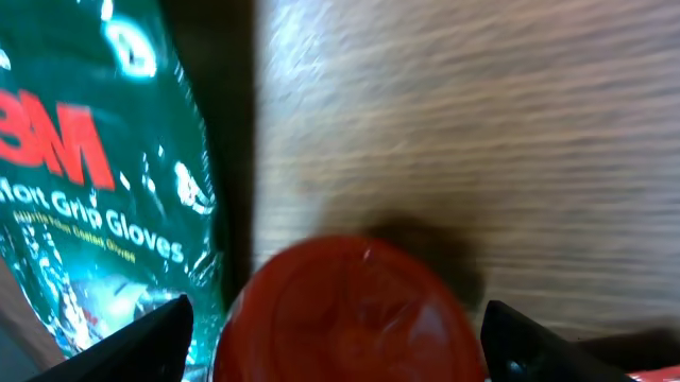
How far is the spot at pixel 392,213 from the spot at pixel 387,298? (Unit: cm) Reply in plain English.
The distance is about 2.5 cm.
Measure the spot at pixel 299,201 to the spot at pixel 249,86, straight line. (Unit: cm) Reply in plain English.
Roughly 3.7 cm.
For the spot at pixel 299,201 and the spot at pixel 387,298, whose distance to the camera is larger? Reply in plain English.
Looks like the spot at pixel 299,201.
